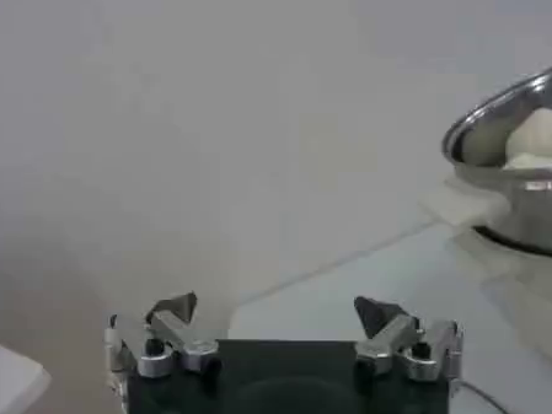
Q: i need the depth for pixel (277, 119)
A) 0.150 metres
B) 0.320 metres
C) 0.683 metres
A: C) 0.683 metres
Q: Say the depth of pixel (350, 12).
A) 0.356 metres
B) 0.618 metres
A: B) 0.618 metres
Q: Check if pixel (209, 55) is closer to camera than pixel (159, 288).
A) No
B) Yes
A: B) Yes
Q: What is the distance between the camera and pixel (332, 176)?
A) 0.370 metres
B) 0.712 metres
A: B) 0.712 metres
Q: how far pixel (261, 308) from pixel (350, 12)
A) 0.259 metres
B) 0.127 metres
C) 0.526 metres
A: C) 0.526 metres
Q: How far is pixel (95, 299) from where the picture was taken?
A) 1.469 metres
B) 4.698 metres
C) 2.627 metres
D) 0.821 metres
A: D) 0.821 metres
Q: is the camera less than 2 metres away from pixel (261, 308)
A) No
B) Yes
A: B) Yes
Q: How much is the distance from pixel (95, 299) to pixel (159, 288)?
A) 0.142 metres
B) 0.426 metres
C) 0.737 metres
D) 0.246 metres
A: A) 0.142 metres
